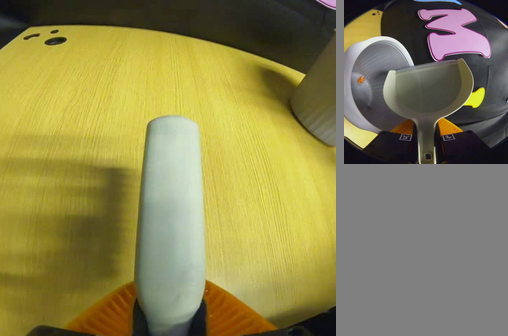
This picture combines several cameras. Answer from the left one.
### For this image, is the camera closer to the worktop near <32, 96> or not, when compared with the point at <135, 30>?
Yes.

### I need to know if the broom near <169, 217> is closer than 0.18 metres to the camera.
Yes.

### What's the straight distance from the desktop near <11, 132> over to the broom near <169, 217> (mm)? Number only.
301

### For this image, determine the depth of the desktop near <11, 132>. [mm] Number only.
278

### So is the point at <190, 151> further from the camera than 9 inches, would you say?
No.

